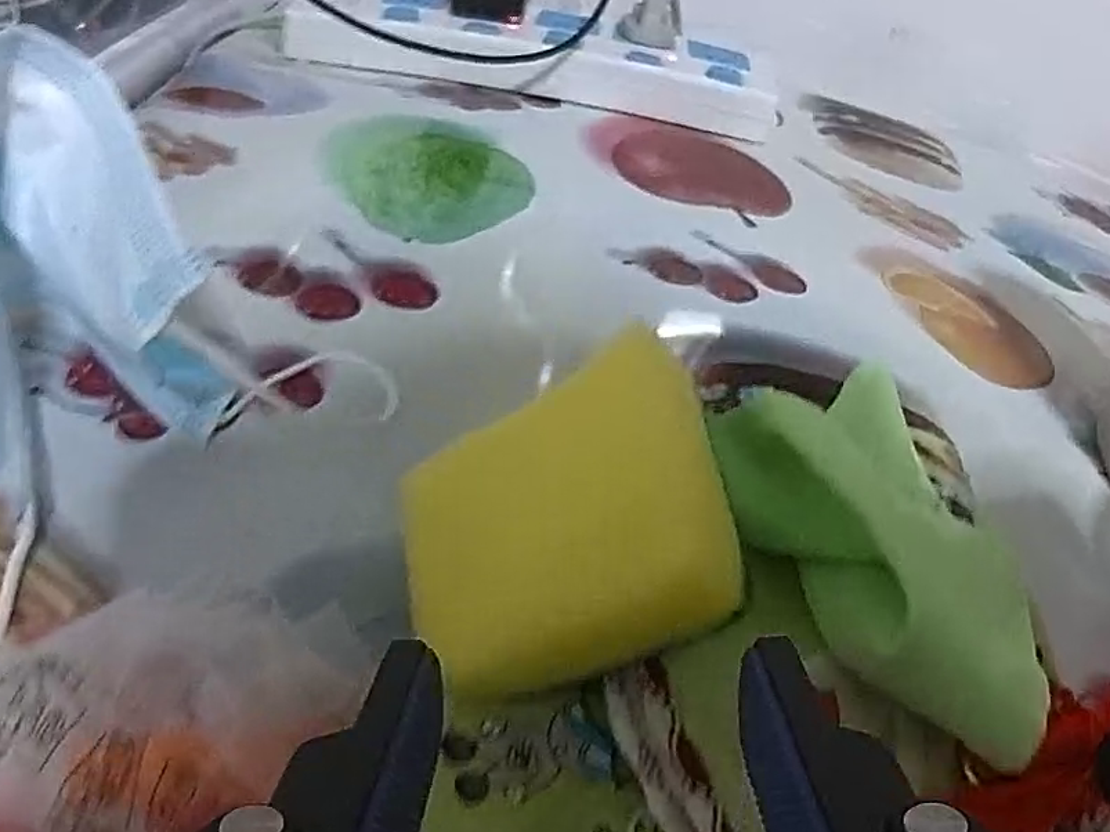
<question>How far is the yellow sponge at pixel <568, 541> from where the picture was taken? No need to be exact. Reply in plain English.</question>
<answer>It's 14cm away.</answer>
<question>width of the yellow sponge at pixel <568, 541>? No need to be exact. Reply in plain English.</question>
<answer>6cm</answer>
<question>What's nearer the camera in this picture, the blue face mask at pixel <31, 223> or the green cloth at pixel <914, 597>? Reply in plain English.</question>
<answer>the green cloth</answer>
